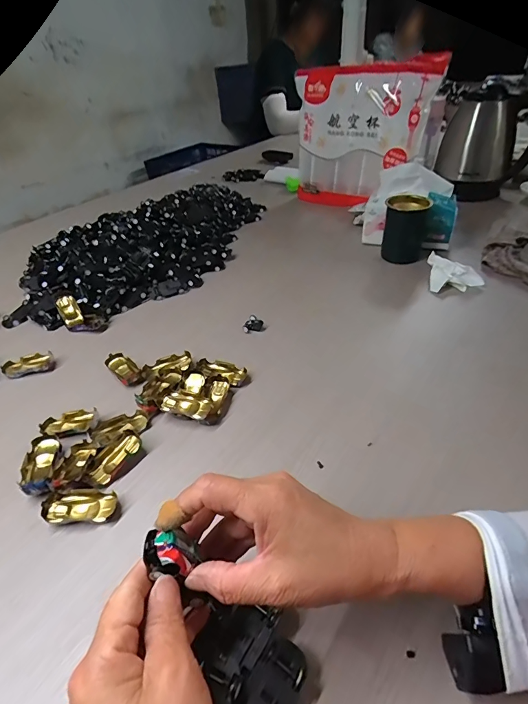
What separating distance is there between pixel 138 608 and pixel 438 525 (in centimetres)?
19.5

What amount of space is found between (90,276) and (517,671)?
0.681 m

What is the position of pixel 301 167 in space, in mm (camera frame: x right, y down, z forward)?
(96, -472, 995)

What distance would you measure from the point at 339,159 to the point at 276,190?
8.98 inches

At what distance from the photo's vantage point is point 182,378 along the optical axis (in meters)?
0.476

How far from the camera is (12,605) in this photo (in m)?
0.311

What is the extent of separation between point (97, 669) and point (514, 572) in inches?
9.27

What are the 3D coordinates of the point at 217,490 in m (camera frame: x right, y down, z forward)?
(-0.028, 0.084, 0.236)

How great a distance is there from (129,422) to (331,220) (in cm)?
66.0

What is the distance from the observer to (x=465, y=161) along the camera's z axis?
100.3 cm

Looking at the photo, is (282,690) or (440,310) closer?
(282,690)

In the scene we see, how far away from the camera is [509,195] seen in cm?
91.8

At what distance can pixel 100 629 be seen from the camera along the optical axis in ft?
0.667

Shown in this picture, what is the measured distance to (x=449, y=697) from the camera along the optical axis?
254 millimetres

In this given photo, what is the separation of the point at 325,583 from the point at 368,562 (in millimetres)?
28

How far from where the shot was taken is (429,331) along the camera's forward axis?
0.629m

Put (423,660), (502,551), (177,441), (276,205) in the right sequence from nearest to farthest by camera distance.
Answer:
1. (502,551)
2. (423,660)
3. (177,441)
4. (276,205)

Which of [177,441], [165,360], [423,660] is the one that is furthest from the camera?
[165,360]

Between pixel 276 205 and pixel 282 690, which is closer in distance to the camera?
pixel 282 690

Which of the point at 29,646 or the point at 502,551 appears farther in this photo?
the point at 29,646

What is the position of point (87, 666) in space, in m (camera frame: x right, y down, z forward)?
(-0.086, 0.153, 0.189)

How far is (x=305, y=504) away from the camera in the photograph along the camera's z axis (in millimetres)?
241

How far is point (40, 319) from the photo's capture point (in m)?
0.610
